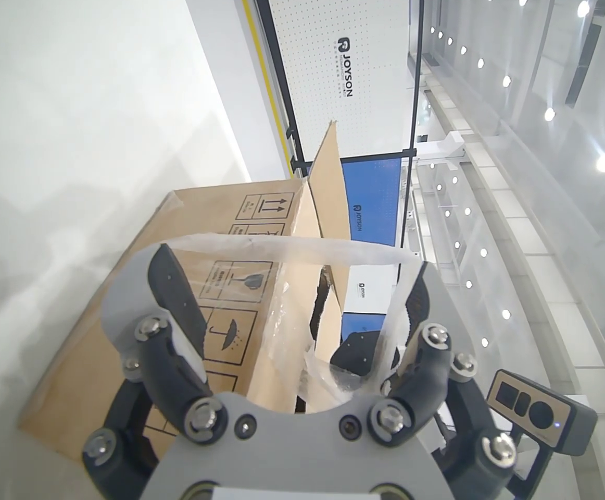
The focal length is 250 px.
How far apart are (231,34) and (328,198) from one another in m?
1.77

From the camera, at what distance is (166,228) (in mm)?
233

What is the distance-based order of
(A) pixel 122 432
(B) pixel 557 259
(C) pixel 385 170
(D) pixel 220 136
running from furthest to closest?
(B) pixel 557 259
(C) pixel 385 170
(D) pixel 220 136
(A) pixel 122 432

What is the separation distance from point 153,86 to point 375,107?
2.20m

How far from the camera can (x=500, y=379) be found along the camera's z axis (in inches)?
7.97

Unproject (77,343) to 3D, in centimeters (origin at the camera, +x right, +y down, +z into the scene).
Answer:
(-16.5, 6.9, 17.1)

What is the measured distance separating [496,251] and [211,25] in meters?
7.77

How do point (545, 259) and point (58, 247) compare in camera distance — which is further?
point (545, 259)

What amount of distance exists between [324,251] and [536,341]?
27.546 feet

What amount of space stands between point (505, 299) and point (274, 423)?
826.2cm

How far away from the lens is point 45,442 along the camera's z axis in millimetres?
131

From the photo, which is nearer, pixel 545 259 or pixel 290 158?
pixel 290 158

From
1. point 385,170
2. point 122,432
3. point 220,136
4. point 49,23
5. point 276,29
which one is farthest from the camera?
point 385,170

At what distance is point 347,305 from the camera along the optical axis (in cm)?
435.2

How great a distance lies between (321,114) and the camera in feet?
7.13

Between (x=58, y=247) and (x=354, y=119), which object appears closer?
(x=58, y=247)

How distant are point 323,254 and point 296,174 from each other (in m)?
2.66

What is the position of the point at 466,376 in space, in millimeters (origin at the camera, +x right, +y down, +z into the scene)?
(50, 38, 73)

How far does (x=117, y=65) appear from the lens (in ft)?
0.70

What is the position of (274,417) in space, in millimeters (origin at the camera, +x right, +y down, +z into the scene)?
(-7, 43, 62)

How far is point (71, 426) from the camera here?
0.13 metres

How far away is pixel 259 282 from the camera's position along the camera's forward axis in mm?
167

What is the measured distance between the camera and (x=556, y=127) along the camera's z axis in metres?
4.73
